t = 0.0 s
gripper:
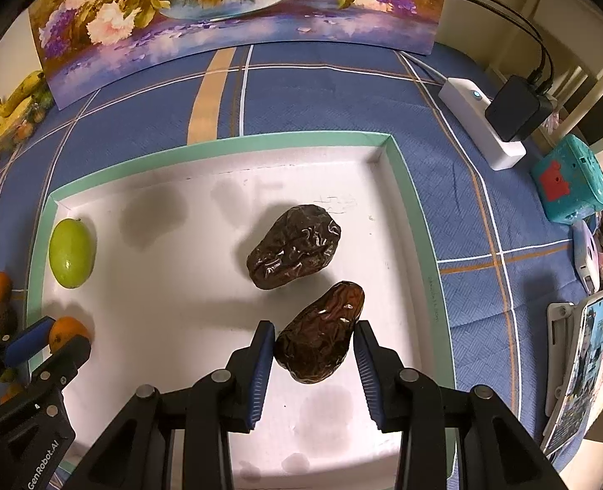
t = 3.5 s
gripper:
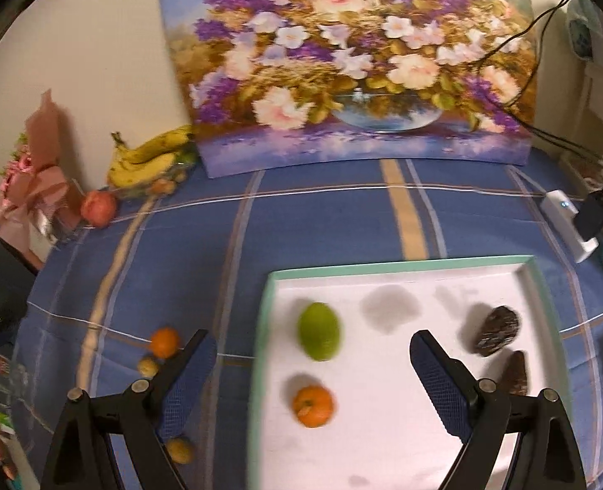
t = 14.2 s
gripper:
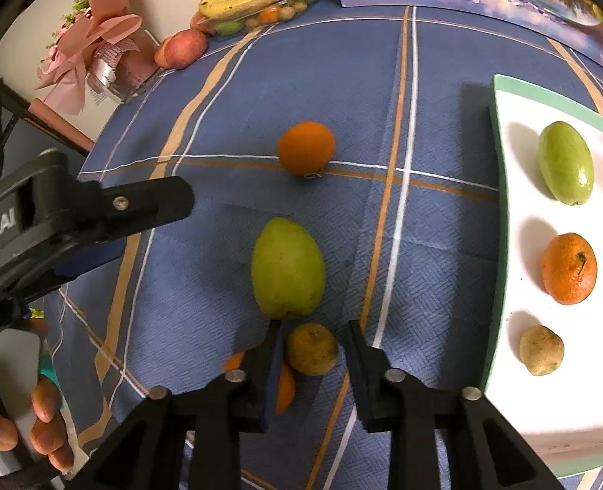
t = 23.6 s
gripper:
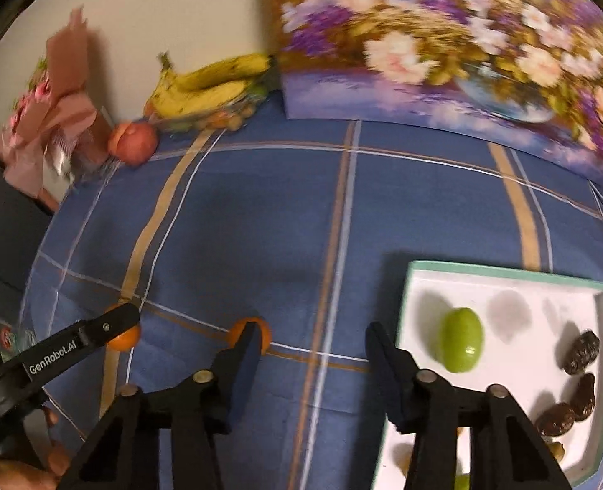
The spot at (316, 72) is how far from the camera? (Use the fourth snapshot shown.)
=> roughly 0.278 meters
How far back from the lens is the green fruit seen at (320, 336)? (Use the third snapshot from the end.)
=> roughly 0.195 meters
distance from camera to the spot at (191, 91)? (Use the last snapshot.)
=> roughly 0.331 meters
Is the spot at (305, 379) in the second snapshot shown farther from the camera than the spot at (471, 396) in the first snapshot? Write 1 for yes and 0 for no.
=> 1
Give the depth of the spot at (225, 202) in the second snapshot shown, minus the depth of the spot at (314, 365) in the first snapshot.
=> 0.270 meters
